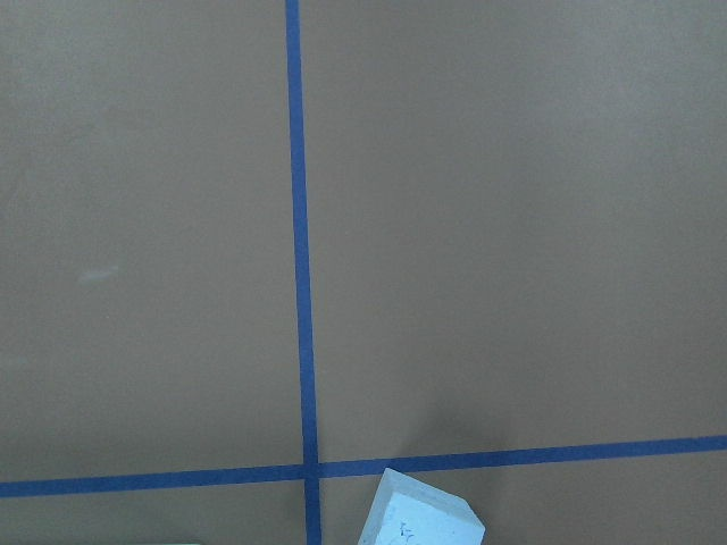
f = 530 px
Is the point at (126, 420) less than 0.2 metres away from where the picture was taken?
no
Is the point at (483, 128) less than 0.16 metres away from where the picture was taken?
no
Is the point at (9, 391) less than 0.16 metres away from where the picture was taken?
no
